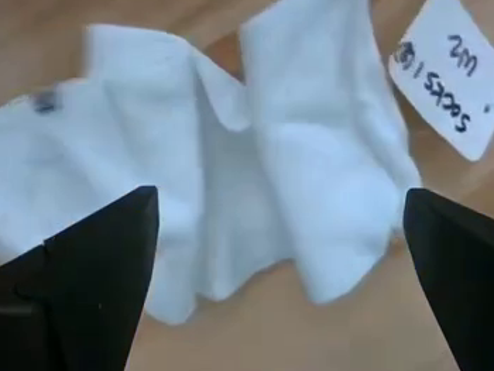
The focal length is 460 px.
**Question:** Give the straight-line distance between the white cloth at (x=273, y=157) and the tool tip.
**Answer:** Estimated at 3 centimeters.

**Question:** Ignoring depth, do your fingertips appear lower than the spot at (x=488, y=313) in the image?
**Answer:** No.

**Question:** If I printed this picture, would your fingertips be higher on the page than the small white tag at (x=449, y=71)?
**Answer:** No.

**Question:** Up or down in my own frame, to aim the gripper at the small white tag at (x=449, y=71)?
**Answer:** Go up.

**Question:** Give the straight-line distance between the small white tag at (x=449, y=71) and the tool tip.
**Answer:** Estimated at 8 centimeters.

